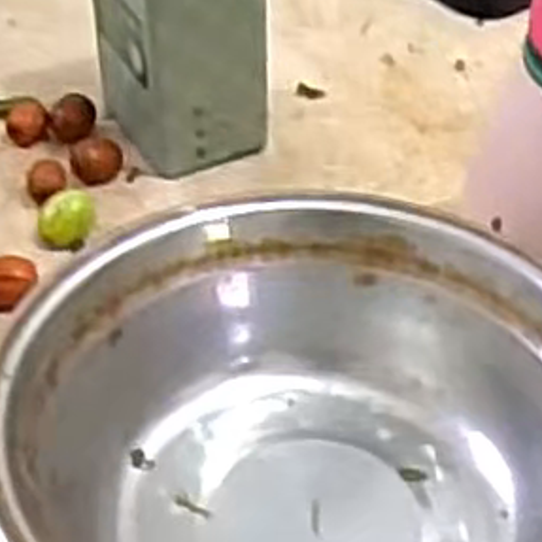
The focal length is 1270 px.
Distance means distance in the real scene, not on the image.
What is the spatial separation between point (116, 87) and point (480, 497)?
1.073 feet

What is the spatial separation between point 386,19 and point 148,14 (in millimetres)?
221

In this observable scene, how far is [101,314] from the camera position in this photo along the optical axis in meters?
0.40

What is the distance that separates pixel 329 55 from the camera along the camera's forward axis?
2.298 feet

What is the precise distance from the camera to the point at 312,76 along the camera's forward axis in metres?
0.68

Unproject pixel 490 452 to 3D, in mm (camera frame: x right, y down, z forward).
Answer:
(71, 59, 410)

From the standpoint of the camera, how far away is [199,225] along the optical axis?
42.3cm

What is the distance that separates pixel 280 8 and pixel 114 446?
0.40 m

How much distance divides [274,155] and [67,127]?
0.10 meters

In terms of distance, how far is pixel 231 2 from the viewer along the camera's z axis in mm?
566

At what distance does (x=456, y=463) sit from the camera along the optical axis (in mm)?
413

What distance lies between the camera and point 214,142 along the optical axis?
614mm

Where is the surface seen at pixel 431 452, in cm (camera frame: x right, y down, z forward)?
(5.3, 6.0, 41.8)

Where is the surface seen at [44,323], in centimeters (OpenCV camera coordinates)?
(-6.7, 1.6, 38.3)

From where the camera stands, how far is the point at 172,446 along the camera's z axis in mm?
414

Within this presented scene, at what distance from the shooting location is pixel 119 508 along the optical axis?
0.39 metres
